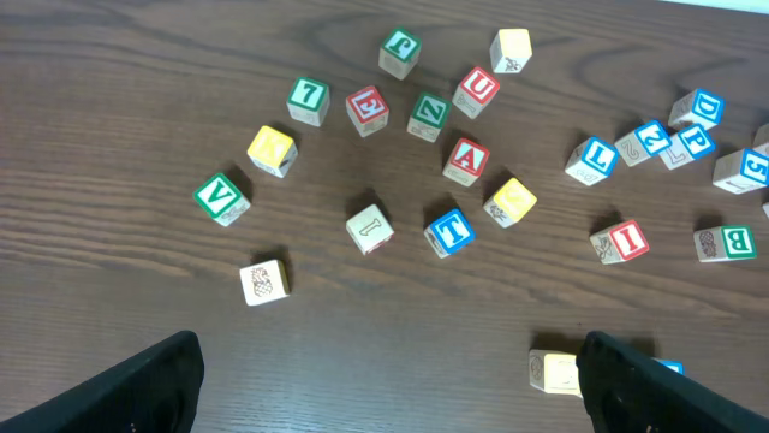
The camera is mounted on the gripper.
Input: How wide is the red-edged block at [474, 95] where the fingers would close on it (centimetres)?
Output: 4.2 centimetres
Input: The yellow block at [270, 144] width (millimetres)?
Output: 29 millimetres
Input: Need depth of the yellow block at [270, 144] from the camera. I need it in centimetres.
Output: 33.8 centimetres
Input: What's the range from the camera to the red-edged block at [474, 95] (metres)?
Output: 0.364 metres
